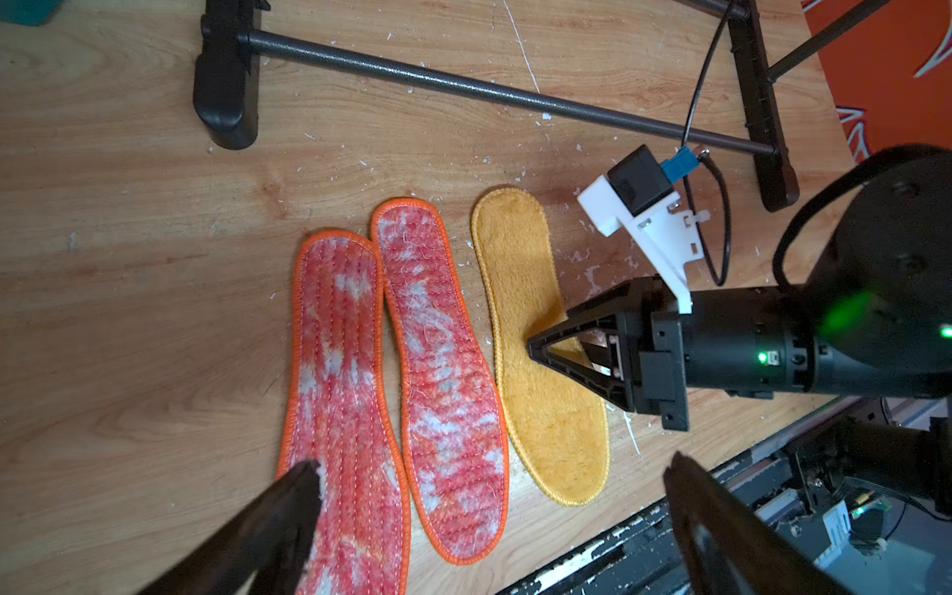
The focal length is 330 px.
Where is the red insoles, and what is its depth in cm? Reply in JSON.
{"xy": [442, 360], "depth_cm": 24.2}
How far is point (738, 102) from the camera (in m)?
0.432
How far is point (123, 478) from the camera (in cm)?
17.9
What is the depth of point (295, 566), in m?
0.081
